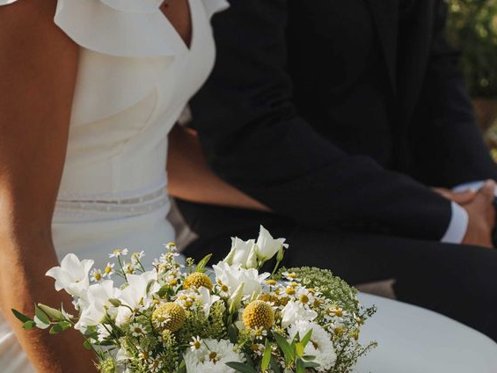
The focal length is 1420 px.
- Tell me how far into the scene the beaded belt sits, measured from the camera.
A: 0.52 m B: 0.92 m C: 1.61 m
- C: 1.61 m
